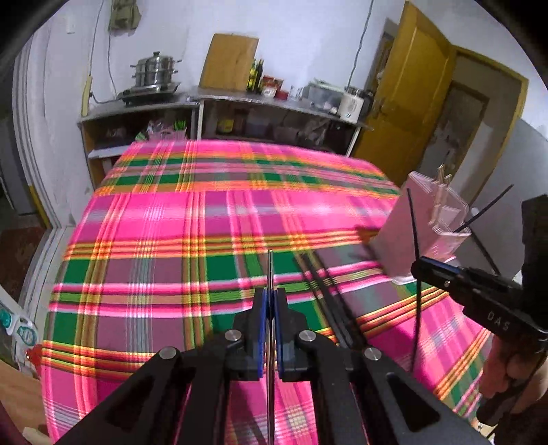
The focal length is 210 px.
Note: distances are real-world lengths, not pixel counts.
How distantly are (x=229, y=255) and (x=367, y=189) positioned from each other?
15.59 inches

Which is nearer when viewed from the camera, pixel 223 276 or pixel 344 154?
pixel 223 276

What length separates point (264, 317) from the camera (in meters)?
0.09

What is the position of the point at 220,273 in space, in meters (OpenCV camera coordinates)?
(-0.059, 0.039, 0.233)

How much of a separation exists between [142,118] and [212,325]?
4.179 feet

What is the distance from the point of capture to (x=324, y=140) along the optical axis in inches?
62.79

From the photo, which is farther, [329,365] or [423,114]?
[423,114]

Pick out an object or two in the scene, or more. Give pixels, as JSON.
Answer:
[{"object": "slim silver metal chopstick", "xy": [270, 270]}]

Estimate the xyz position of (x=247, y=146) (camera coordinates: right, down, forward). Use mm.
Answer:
(-61, -238, 502)

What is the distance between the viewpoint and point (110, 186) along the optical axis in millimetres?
288

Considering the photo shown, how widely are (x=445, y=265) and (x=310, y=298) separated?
153 millimetres

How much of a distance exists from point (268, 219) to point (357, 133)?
1.30 meters

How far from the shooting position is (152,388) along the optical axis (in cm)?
4.7

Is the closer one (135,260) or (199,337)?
(199,337)

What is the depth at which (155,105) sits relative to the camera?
783mm

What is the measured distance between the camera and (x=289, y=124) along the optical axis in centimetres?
142.1

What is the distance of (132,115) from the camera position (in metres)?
0.88

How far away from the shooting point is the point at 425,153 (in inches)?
103.89
